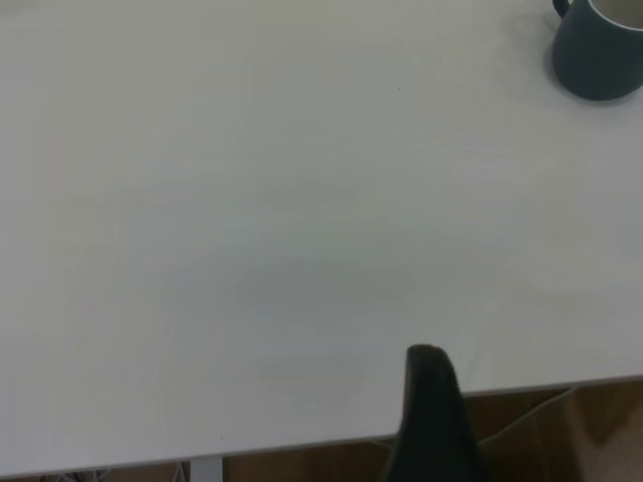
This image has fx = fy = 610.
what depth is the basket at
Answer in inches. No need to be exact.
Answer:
I don't see the basket anywhere in the frame.
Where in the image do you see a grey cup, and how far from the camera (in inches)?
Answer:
(601, 47), 20 in
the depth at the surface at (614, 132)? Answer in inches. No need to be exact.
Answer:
22 in
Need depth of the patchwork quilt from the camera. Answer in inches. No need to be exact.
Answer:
No patchwork quilt in view, so I can't say.
